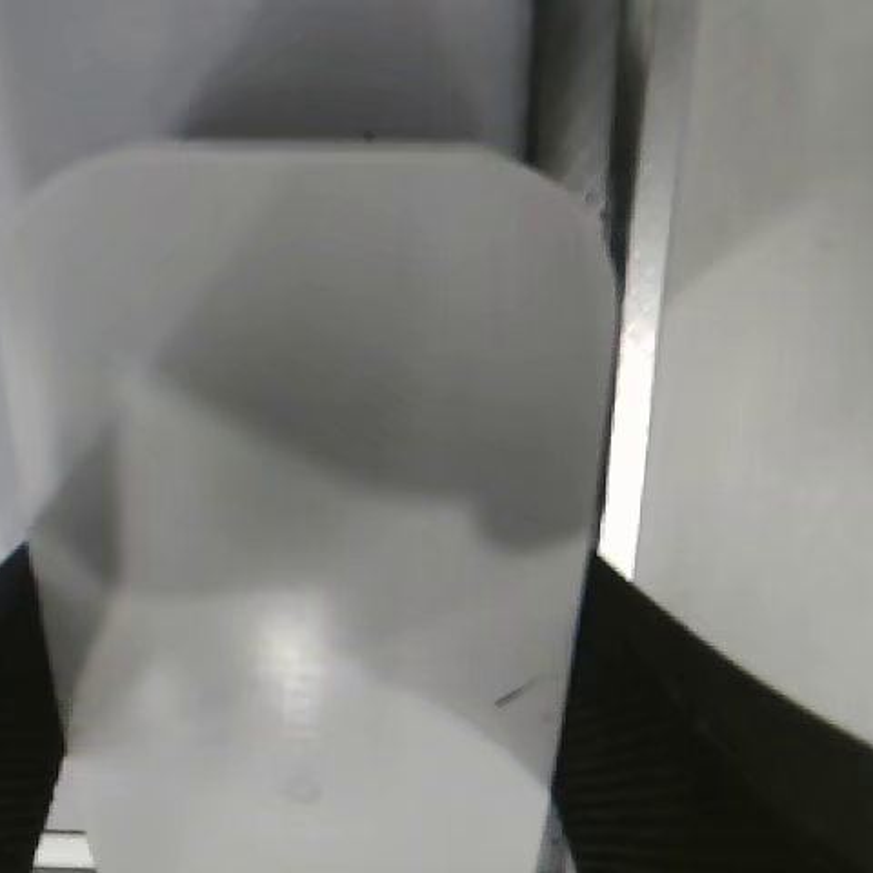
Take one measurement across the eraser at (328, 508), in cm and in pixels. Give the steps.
Physical size ≈ 6.0 cm
Edges: (48, 508), (595, 508)
Size in pixels = 595 - 48 = 547 px
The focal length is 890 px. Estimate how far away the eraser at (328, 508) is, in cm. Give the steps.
Depth = focal length * physical size / size in pixels = 890 * 6.0 / 547 = 9.8 cm
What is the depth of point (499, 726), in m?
0.107
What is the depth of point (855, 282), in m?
0.125
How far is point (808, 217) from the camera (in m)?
0.121
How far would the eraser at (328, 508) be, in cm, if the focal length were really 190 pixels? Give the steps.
Depth = focal length * physical size / size in pixels = 190 * 6.0 / 547 = 2.1 cm
